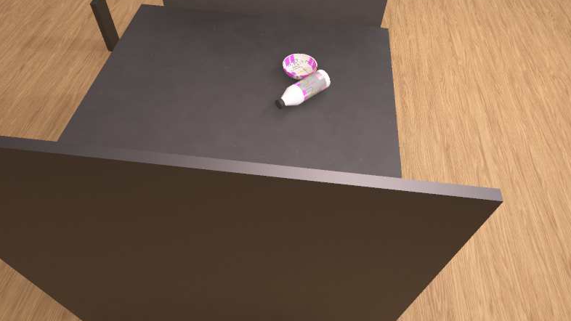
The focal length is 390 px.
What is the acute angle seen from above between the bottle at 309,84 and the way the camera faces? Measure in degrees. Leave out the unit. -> 47
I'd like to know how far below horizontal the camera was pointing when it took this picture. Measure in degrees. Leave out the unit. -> 53
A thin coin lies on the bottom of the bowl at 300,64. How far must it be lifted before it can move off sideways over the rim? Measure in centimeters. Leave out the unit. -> 3.2
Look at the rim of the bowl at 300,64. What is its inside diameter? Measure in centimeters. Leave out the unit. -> 10.1
